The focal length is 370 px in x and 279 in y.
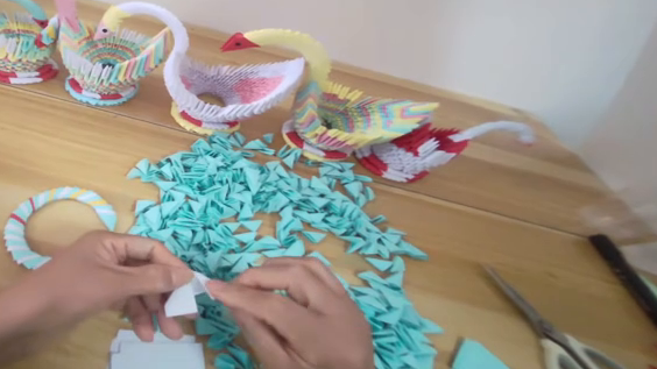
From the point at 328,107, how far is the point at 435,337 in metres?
0.327

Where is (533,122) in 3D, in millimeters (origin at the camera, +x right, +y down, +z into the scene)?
(385, -183, 972)

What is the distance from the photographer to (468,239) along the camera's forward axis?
1.884 ft

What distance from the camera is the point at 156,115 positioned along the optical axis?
436 millimetres

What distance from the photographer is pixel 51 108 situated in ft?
1.177

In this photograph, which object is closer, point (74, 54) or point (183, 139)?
point (74, 54)

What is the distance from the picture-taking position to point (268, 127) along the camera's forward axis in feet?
1.726

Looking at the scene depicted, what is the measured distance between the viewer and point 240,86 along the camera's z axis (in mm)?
471

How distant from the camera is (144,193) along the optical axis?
362mm

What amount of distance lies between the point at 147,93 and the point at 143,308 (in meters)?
0.350

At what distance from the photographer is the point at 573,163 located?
0.843 metres

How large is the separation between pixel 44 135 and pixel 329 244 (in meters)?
0.349

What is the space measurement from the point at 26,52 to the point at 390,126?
0.460 meters

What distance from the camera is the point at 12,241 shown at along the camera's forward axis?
10.32 inches

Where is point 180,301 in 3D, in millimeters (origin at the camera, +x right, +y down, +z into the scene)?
(-93, 103, 256)

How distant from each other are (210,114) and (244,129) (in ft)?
0.291

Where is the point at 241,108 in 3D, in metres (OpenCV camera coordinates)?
(-0.085, -0.108, 0.413)

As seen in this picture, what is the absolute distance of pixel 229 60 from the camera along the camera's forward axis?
0.618 metres

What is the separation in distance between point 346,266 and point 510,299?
6.75 inches
